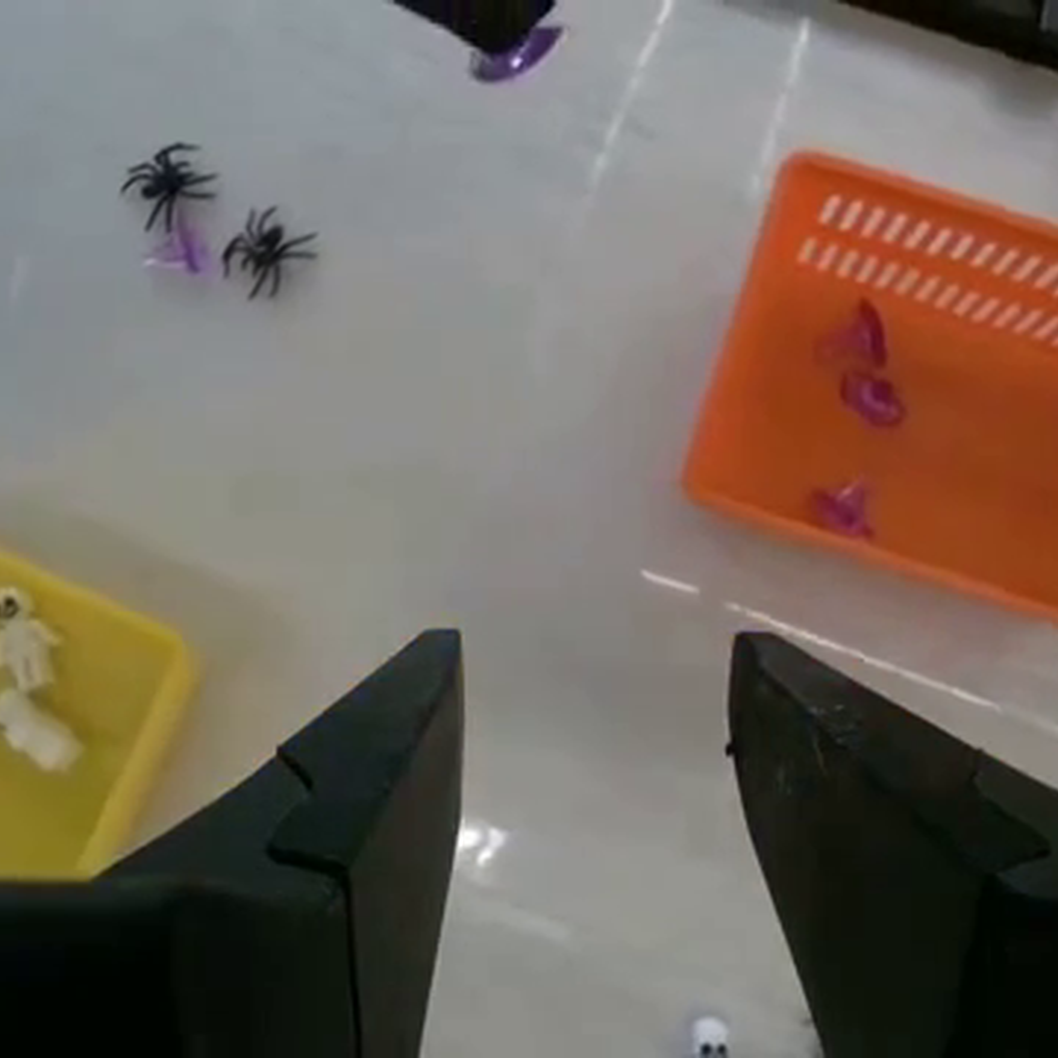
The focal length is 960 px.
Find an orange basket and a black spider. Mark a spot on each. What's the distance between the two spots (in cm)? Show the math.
Orange basket: at (983, 421), depth ≈ 32.5 cm
Black spider: at (263, 245), depth ≈ 33.9 cm
Offset across the image ≈ 25.8 cm
Depth offset = 33.9 − 32.5 = 1.4 cm
Straight-line distance = √(offset across the image² + depth offset²) = √(25.8² + 1.4²) = 25.8 cm
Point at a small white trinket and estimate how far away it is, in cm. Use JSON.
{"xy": [22, 642], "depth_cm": 31.0}
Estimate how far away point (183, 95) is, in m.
0.350
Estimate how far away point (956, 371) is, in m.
0.327
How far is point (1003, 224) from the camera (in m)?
0.278
